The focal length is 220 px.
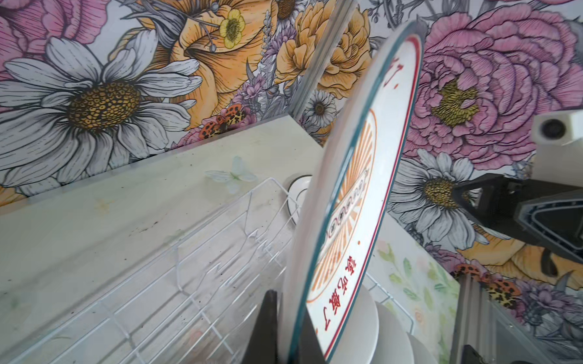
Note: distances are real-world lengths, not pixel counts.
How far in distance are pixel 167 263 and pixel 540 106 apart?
2.534 ft

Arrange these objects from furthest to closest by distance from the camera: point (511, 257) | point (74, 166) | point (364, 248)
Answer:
point (511, 257) > point (74, 166) > point (364, 248)

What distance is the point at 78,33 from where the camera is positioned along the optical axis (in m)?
0.262

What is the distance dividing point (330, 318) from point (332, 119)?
666 mm

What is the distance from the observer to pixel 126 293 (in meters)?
0.321

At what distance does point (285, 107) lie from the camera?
0.793 meters

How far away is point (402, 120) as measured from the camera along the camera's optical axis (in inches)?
6.96

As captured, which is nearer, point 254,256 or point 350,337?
point 350,337

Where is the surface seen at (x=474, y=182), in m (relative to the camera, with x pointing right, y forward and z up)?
(0.226, 0.280, -0.001)

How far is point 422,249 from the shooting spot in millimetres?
651

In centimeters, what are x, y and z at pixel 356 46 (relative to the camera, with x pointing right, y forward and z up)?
(18.3, 62.7, 36.2)

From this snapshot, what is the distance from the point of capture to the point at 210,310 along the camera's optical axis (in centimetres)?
35.3

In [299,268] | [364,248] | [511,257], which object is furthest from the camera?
[511,257]

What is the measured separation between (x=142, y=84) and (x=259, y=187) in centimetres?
29.9

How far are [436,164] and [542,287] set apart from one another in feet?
1.233

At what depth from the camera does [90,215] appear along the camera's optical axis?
358 mm

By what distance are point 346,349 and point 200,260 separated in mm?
269

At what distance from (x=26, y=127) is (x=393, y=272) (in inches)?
28.70

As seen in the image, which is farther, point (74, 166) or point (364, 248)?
point (74, 166)

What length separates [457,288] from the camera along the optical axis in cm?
61.9

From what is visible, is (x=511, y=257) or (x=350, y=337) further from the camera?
(x=511, y=257)

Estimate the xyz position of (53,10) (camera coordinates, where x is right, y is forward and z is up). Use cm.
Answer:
(-26.9, 23.4, 18.2)

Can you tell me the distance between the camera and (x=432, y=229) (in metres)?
0.690
